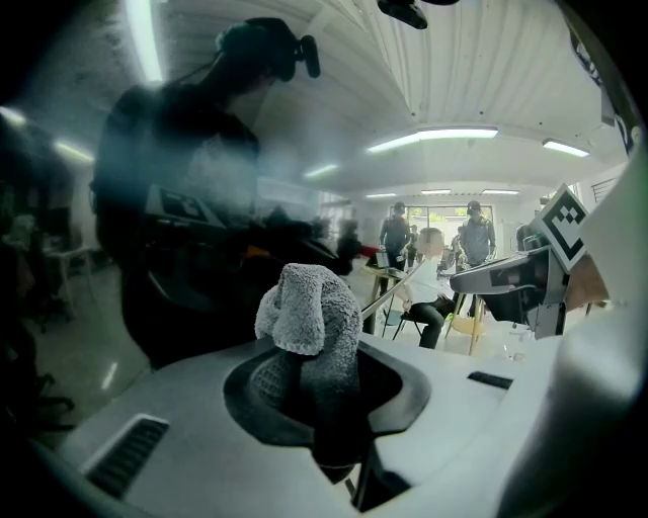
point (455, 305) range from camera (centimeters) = 150
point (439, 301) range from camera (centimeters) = 149
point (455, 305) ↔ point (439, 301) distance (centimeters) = 29
